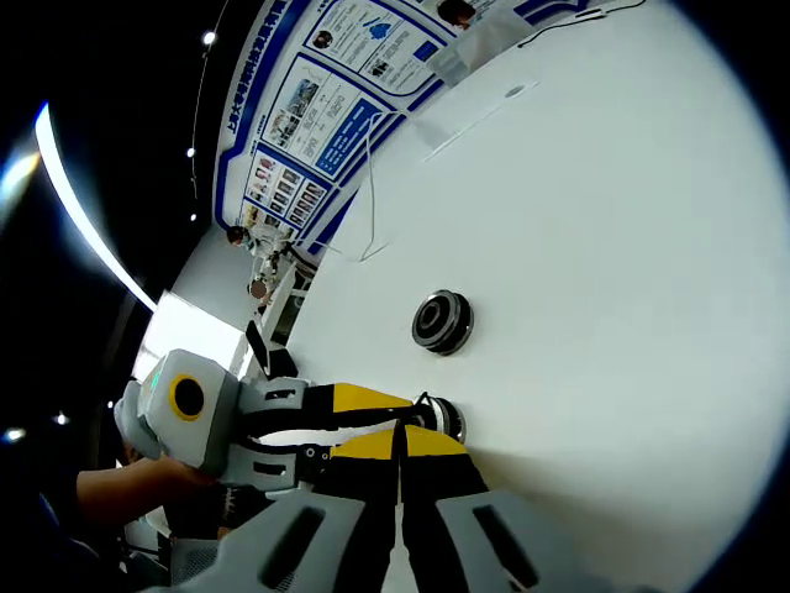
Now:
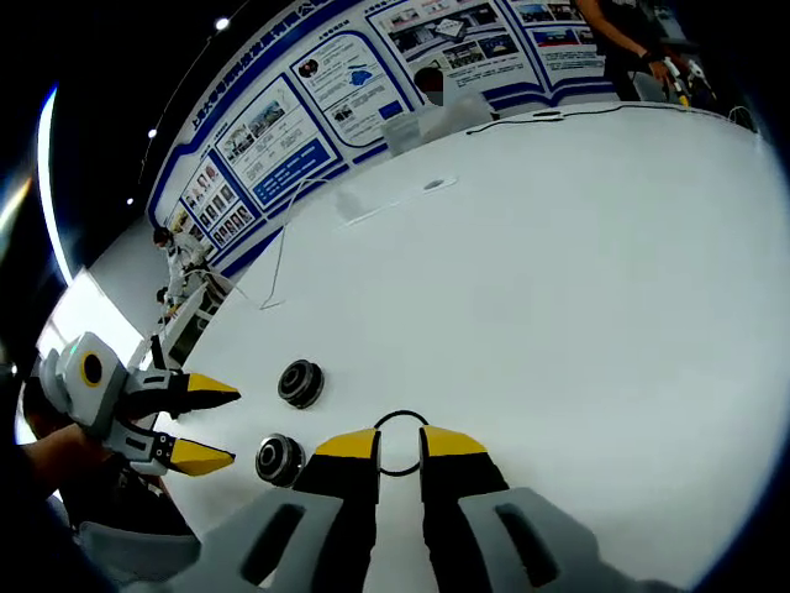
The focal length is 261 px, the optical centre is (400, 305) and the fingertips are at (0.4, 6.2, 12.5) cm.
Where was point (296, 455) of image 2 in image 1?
[453, 419]
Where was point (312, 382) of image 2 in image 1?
[461, 316]
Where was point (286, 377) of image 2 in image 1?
[423, 317]
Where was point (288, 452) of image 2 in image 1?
[443, 417]
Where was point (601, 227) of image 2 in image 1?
out of view
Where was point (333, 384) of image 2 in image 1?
[484, 314]
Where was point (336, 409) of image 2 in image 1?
[492, 346]
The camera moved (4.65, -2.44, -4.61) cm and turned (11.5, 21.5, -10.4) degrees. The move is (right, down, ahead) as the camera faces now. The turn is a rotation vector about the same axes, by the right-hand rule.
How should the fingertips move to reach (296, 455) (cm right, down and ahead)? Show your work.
Match in image 1: (453, 419)
Lens distortion: too large to triangulate
Estimated depth ≈ 15.6 cm
Right of the camera ≈ -7.5 cm
Down from the camera ≈ 10.8 cm
Offset = (right, down, depth) - fingertips = (-7.5, 10.8, 15.6) - (0.4, 6.2, 12.5) = (-7.9, 4.6, 3.1) cm
Would closing now pinch that exact spot? no
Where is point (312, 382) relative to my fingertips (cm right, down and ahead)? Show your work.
Match in image 1: (461, 316)
Lens distortion: too large to triangulate
Estimated depth ≈ 20.1 cm
Right of the camera ≈ -7.2 cm
Down from the camera ≈ 6.3 cm
Offset = (right, down, depth) - fingertips = (-7.2, 6.3, 20.1) - (0.4, 6.2, 12.5) = (-7.6, 0.1, 7.6) cm
Would closing now pinch that exact spot? no
